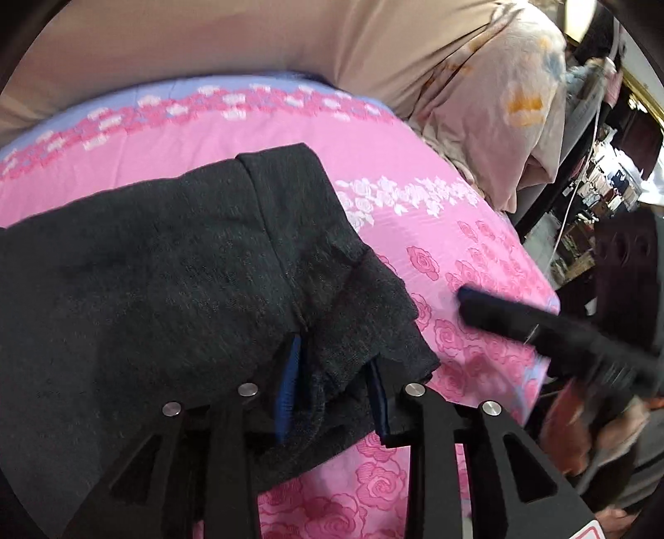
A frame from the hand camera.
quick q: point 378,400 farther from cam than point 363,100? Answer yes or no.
No

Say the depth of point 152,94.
~0.249 m

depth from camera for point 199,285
~0.132 m

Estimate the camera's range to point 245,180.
~0.161 m

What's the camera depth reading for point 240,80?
~0.348 m

